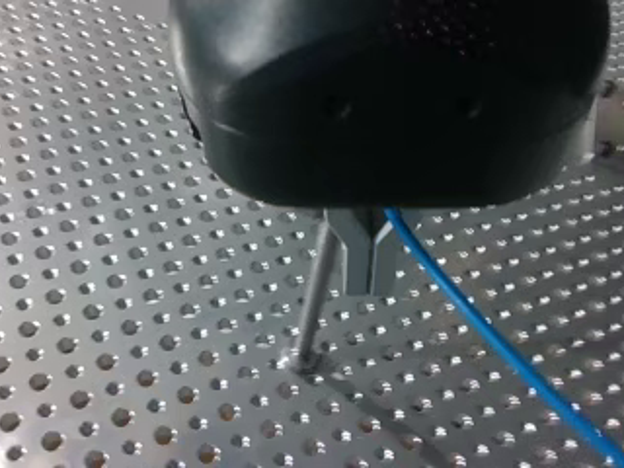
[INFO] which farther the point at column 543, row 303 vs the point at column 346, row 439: The point at column 543, row 303.
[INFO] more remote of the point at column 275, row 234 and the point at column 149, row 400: The point at column 275, row 234.
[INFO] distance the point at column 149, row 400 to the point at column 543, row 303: 9 inches.
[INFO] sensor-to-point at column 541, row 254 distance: 14 inches.
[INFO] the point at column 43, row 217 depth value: 13 inches.
